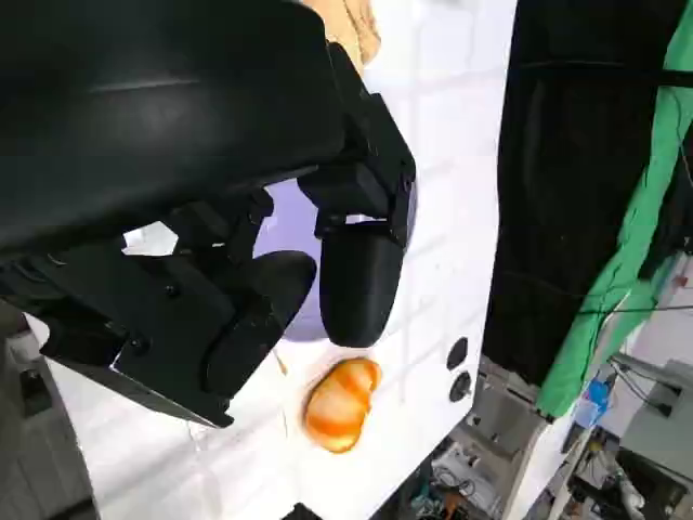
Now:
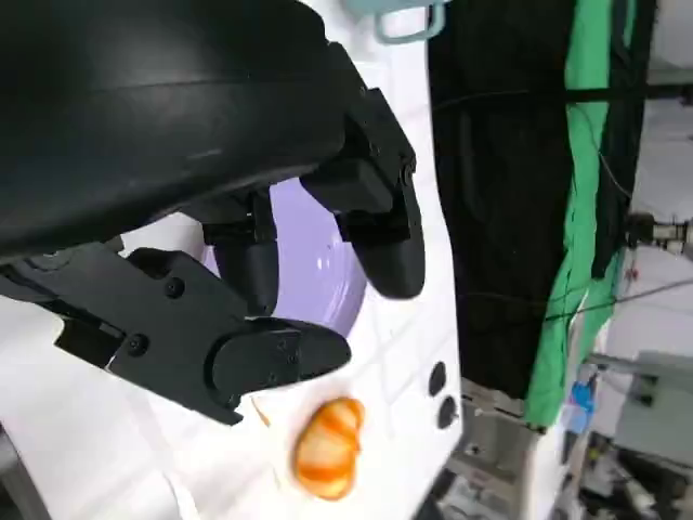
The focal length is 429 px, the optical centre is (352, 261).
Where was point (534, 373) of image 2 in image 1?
[555, 363]
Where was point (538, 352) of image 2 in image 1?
[564, 344]
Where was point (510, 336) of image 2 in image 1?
[538, 322]
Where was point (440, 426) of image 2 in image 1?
[452, 398]
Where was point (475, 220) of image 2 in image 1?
[528, 198]
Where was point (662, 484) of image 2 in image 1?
[655, 489]
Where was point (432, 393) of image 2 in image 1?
[450, 366]
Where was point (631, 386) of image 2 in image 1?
[652, 392]
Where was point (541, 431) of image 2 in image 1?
[550, 420]
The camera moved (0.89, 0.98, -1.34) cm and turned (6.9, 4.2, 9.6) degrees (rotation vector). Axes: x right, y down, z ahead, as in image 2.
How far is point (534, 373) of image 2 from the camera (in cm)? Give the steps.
Same point in image 1: (555, 363)
Lens distortion: small
Without the rotation = (555, 363) rotated by (-6.9, -4.2, -9.6) degrees = (542, 382)
Parallax in y = 382 - 373 = 9 px, too small to triangulate
Depth by eye ≈ 73.9 cm
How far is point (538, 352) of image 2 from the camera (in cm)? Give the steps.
Same point in image 1: (564, 344)
Lens distortion: small
Without the rotation = (564, 344) rotated by (-6.9, -4.2, -9.6) degrees = (546, 361)
Parallax in y = 361 - 352 = 9 px, too small to triangulate
Depth by eye ≈ 73.3 cm
